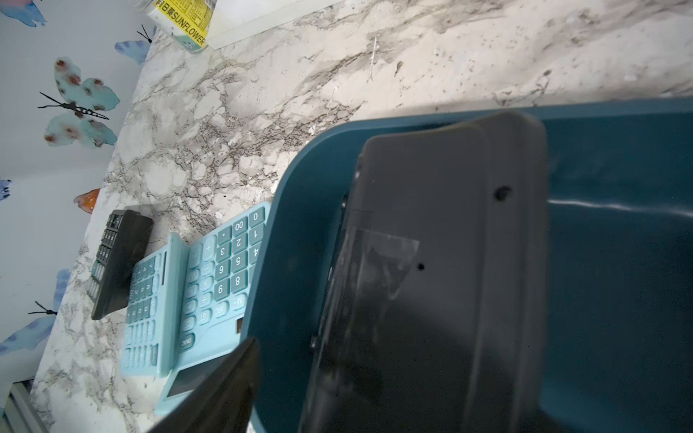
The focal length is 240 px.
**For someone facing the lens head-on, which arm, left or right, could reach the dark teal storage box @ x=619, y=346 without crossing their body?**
left

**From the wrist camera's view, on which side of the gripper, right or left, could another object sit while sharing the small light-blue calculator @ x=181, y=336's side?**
left

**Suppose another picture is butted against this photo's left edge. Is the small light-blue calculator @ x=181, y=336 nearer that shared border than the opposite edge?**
yes

